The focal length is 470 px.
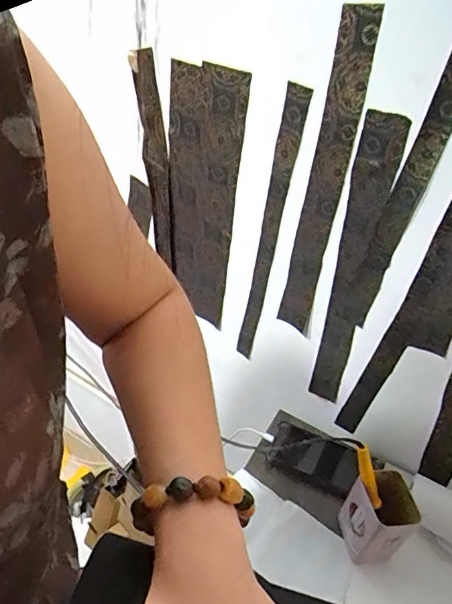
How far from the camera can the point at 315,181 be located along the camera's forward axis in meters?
0.57

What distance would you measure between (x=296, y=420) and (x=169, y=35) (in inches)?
23.24

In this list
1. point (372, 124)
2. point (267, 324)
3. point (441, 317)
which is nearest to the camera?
point (372, 124)

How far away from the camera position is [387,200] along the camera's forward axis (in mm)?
548

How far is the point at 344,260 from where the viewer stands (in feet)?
2.02

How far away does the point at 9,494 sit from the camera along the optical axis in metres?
0.21

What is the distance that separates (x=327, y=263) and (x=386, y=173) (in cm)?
14.6

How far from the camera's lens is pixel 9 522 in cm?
20.9

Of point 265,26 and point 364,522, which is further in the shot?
point 364,522

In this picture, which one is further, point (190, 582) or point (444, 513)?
point (444, 513)

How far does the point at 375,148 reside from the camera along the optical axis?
1.709ft

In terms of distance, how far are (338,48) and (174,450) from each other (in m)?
0.42

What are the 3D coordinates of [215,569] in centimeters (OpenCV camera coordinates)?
(-0.5, 14.2, 25.2)

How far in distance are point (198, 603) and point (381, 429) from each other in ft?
1.74

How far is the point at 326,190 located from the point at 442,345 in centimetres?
24.1

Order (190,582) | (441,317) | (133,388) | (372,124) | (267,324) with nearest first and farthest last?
(190,582)
(133,388)
(372,124)
(441,317)
(267,324)

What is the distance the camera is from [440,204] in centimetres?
51.8

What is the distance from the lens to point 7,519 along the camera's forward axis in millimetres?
208

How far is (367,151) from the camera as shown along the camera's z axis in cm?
52.3

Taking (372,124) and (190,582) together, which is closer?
(190,582)

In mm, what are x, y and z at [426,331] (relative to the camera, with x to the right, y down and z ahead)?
(254, 38, 599)

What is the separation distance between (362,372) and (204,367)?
38.2 cm

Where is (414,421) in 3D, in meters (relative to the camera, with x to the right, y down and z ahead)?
(0.266, 0.168, 0.668)
